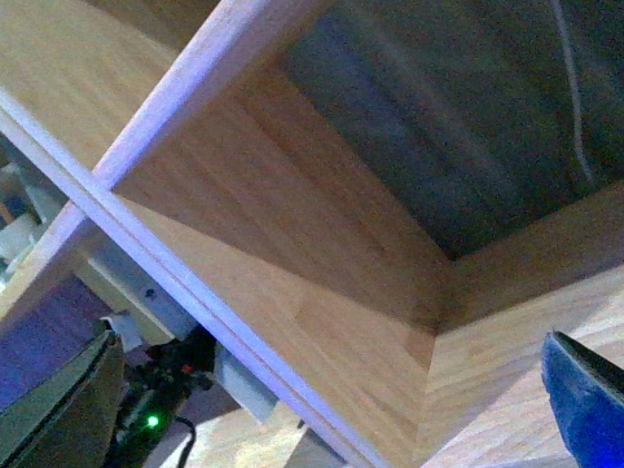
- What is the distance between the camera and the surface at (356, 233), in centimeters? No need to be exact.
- I'd say 53 cm.
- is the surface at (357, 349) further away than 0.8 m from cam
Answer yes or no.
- No
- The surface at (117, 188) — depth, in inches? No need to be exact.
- 14 in or so.
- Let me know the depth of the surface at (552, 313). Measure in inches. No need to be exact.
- Roughly 17 in from the viewpoint.
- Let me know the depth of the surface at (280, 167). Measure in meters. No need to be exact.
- About 0.50 m from the camera.
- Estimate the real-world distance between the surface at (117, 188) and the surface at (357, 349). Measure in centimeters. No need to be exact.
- My estimate is 24 cm.
